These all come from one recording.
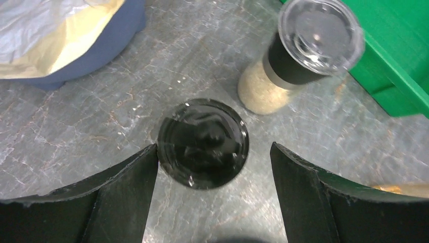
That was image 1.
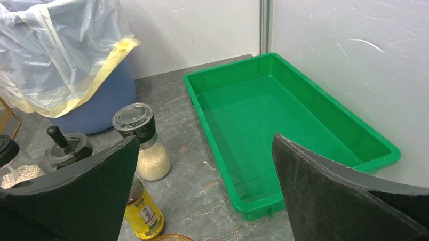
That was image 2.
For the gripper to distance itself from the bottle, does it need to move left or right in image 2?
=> Right
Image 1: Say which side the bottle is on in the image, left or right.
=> Right
